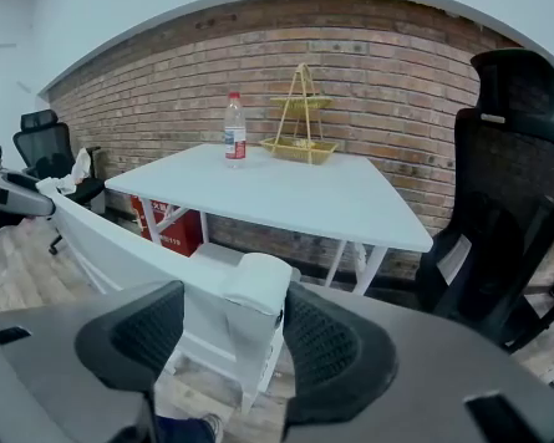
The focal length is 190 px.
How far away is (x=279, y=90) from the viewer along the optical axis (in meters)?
0.701

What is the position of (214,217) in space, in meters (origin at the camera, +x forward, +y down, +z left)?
(1.127, -0.022, 0.382)

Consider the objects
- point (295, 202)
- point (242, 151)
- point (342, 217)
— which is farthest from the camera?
point (242, 151)

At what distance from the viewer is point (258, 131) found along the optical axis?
81.2 cm

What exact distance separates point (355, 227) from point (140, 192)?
0.473 meters

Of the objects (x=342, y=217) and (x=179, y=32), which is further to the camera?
(x=179, y=32)

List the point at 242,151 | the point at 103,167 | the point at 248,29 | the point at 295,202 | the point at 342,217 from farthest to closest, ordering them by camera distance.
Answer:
the point at 103,167
the point at 248,29
the point at 242,151
the point at 295,202
the point at 342,217

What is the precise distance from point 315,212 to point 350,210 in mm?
73

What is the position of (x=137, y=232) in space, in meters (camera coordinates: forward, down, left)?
(1.272, 0.121, 1.113)

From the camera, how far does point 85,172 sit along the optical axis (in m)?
1.019

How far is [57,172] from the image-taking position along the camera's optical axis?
873 millimetres

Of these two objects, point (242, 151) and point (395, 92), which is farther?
point (395, 92)

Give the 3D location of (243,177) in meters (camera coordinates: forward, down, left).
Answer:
(0.487, -0.118, 0.088)

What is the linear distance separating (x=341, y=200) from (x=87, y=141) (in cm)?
201.0

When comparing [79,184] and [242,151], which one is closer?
[242,151]

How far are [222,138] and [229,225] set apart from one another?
0.525m

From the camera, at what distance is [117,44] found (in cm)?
59.1

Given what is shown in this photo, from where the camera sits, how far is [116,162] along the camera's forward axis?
1.088 meters

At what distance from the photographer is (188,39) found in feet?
1.960

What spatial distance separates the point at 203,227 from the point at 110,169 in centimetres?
107.3

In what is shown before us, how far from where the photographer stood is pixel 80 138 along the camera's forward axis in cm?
105.1

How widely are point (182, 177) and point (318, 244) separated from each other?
817mm

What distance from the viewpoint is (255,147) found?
32.42 inches
